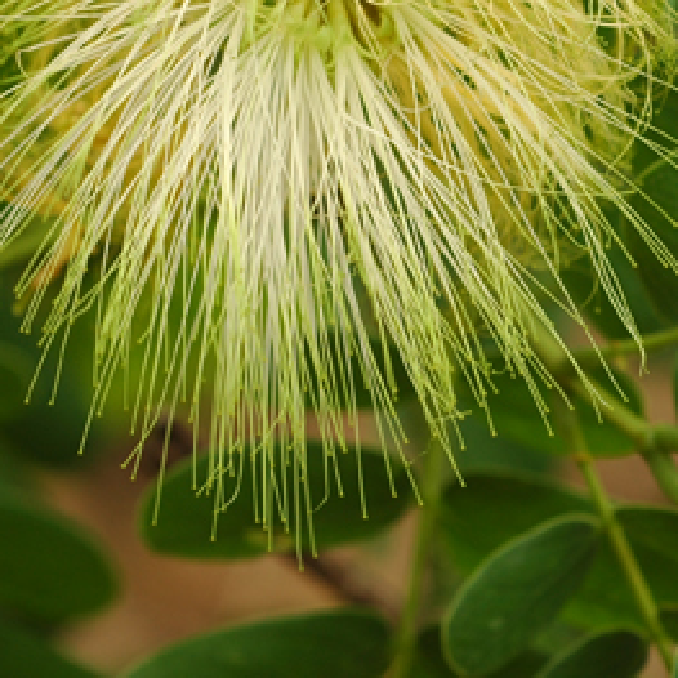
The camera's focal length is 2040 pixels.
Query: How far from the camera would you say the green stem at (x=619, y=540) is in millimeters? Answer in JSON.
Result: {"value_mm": 173}
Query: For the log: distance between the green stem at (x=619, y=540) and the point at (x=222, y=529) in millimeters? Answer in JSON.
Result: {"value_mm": 38}
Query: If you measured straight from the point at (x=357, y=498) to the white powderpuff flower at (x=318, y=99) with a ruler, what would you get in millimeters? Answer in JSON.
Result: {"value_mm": 45}
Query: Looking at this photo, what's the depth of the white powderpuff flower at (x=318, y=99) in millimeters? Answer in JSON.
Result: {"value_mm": 163}
